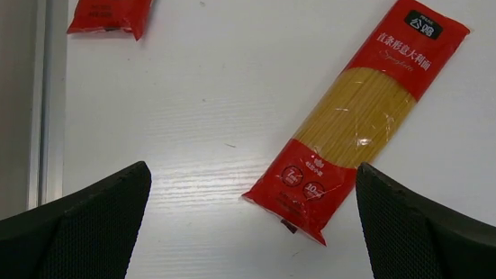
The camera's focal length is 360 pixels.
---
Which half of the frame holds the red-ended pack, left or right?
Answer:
Right.
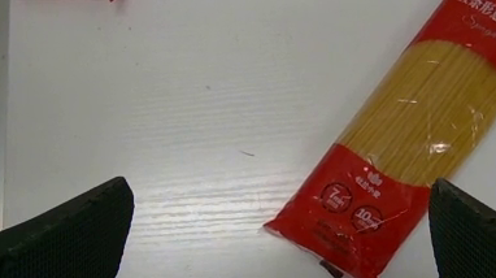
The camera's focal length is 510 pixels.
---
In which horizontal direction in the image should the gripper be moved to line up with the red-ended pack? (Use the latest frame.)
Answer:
Right.
